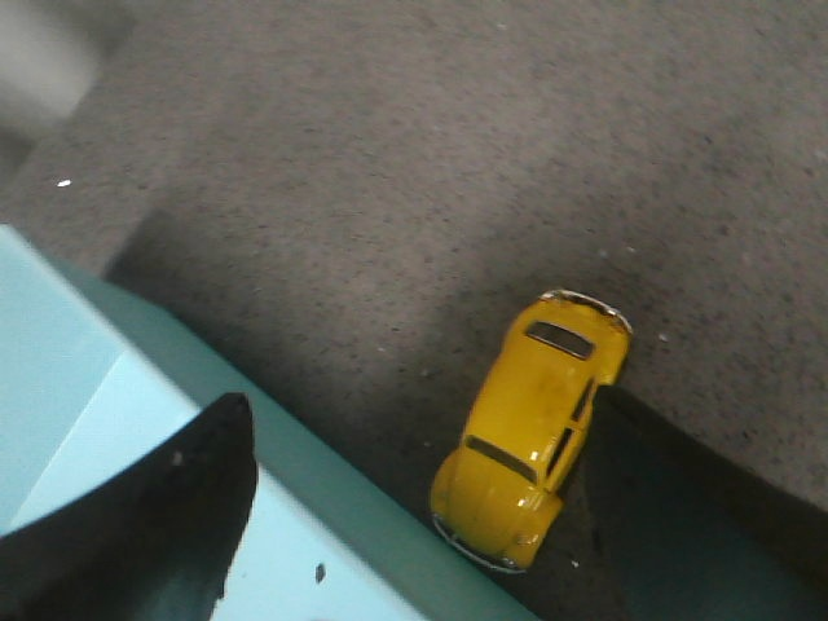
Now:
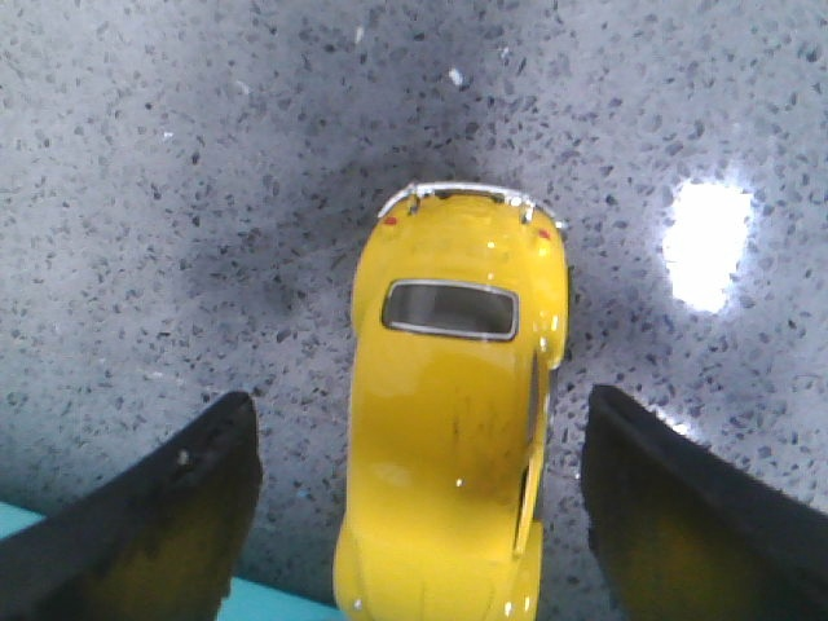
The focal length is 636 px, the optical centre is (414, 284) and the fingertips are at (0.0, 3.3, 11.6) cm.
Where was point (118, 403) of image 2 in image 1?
[352, 357]
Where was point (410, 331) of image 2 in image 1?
[536, 339]
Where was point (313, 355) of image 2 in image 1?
[469, 365]
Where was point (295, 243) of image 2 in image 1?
[486, 305]
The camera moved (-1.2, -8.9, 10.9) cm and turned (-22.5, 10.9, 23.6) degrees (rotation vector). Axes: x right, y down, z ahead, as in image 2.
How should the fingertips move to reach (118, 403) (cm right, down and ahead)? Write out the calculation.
In image 1: (352, 357)
Lens distortion: small
With the camera's turn undone = (352, 357) rotated by (22.5, -10.9, -23.6) degrees = (209, 154)
Parallax in y = 154 − 403 = -249 px
Pixels from centre = 154 − 284 = -130 px
Depth = (focal length × move down − pixels from centre × move ahead) / parallax = (636 × (-8.9) − (-130) × 10.9) / (-249) = (-5660.4 − (-1417)) / (-249) = -4243.4 / (-249) = 17.0 cm
Right of the camera = (x − centre x) × depth / focal length = (118 − 414) × 17.0 / 636 = -7.9 cm
Down from the camera = (y − centre y) × depth / focal length = (403 − 284) × 17.0 / 636 = 3.2 cm
From the fingertips = (right, down, depth) − fingertips = (-7.9, 3.2, 17.0) − (0.0, 3.3, 11.6) = (-7.9, -0.1, 5.4) cm
Between the fingers? no
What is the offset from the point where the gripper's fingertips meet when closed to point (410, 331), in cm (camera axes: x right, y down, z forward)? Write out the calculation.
In image 1: (536, 339)
Lens distortion: small
With the camera's turn undone = (536, 339) rotated by (22.5, -10.9, -23.6) degrees = (378, 59)
Parallax in y = 59 − 331 = -272 px
Pixels from centre = 59 − 284 = -225 px
Depth = (focal length × move down − pixels from centre × move ahead) / parallax = (636 × (-8.9) − (-225) × 10.9) / (-272) = (-5660.4 − (-2452.5)) / (-272) = -3207.9 / (-272) = 11.8 cm
Right of the camera = (x − centre x) × depth / focal length = (410 − 414) × 11.8 / 636 = -0.1 cm
Down from the camera = (y − centre y) × depth / focal length = (331 − 284) × 11.8 / 636 = 0.9 cm
From the fingertips = (right, down, depth) − fingertips = (-0.1, 0.9, 11.8) − (0.0, 3.3, 11.6) = (-0.1, -2.4, 0.2) cm
Between the fingers? no
